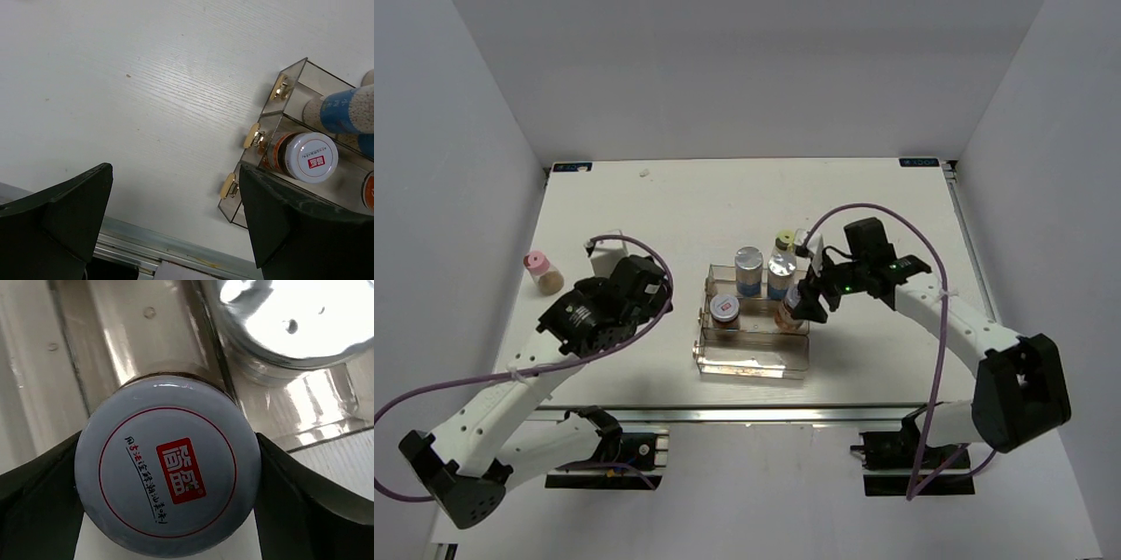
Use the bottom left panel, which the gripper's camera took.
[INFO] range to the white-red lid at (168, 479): 4 inches
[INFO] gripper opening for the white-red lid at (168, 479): 2 inches
